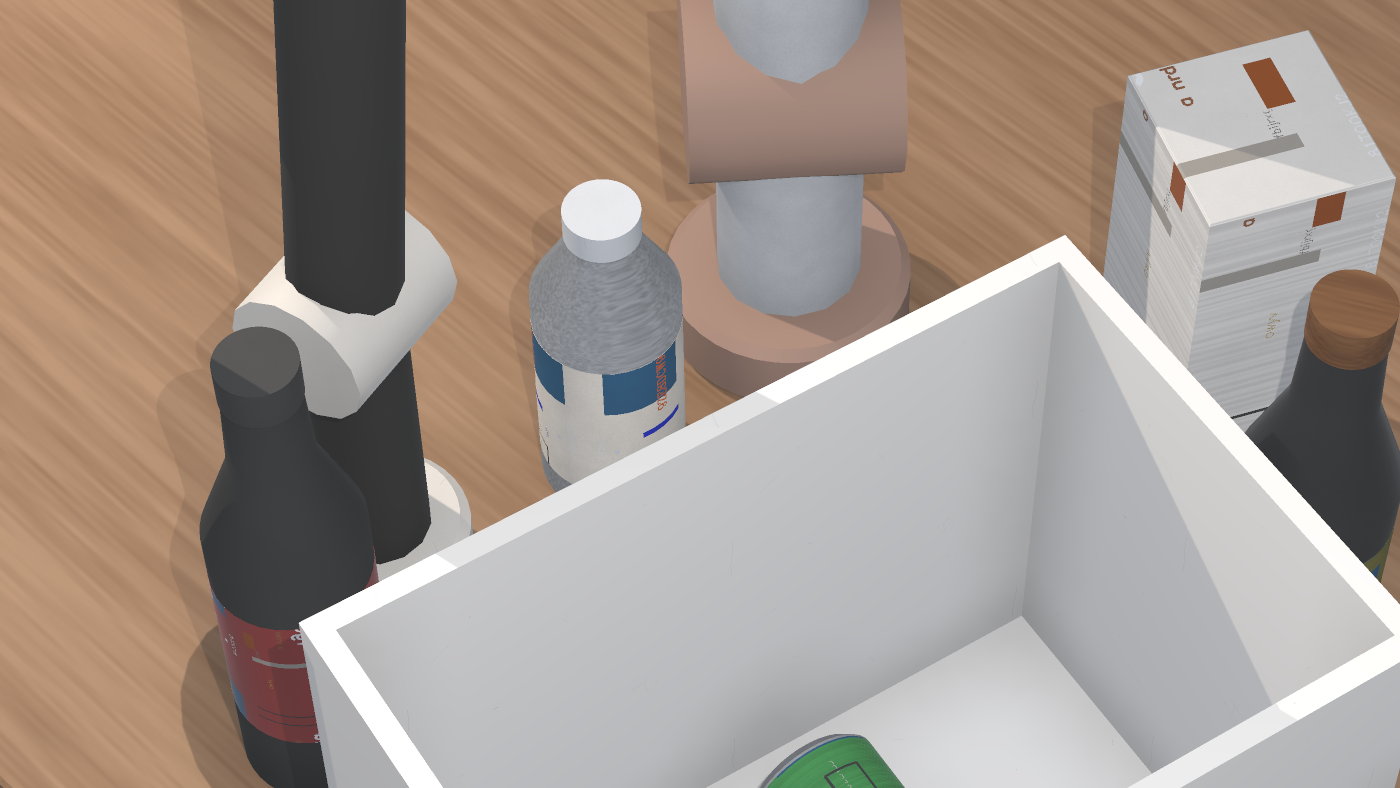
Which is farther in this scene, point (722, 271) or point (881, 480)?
point (722, 271)

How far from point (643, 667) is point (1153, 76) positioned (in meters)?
0.283

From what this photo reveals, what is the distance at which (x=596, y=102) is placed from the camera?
1569 millimetres

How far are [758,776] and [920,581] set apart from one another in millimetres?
99

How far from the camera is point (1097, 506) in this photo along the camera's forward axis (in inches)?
50.71

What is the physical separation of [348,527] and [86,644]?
19.7 centimetres

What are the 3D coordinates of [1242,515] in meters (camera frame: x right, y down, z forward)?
(0.181, 0.040, 1.188)

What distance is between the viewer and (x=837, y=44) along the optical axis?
1337 millimetres

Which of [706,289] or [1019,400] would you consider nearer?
[1019,400]

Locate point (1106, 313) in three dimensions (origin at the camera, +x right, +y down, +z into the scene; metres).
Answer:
(0.138, -0.027, 1.211)

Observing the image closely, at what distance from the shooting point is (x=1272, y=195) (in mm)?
1261

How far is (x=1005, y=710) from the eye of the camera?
1.371 metres

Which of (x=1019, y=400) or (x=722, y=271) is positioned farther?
(x=722, y=271)

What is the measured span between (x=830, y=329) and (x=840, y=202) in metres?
0.063

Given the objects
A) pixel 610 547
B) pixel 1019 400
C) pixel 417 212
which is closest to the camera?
pixel 610 547

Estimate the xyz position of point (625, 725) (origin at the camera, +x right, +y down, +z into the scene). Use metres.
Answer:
(-0.027, 0.119, 1.284)

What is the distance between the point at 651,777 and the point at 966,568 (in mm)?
143

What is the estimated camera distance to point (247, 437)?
119.9 cm

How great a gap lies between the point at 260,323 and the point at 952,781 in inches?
12.48

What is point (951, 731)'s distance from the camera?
1365 millimetres

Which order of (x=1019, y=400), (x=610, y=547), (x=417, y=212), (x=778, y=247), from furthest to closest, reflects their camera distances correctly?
(x=417, y=212) > (x=778, y=247) > (x=1019, y=400) > (x=610, y=547)

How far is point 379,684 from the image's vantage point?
1.173 m

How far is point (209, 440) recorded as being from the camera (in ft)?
4.785
